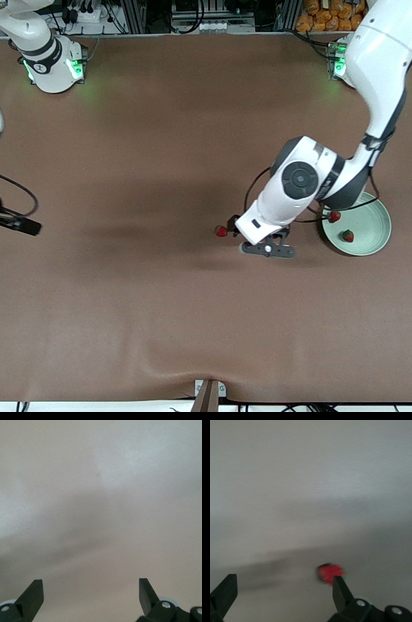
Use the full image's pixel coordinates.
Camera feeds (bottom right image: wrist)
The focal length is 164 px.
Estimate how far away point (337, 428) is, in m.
0.228
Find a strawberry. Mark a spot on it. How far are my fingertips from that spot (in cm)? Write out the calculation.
Where the fingertips would meet: at (285, 584), depth ≈ 16.4 cm
Strawberry: at (330, 573), depth ≈ 23.2 cm
Forward = object depth - fingertip depth = 23.2 - 16.4 = 6.8 cm
Right of the fingertips ≈ 6.0 cm
Down from the fingertips ≈ 0.9 cm
Distance = √(forward² + right² + down²) = √(6.8² + 6.0² + 0.9²) = 9.1 cm
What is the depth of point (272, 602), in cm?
23.7
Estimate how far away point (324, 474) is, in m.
0.231
